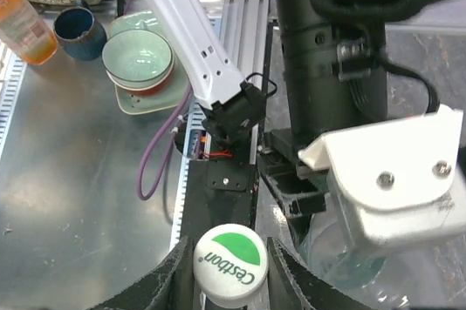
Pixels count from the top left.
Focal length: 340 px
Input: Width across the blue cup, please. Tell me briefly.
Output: Around 0.082 metres, I'd say.
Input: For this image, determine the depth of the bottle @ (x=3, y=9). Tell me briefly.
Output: Roughly 0.543 metres from the viewpoint.
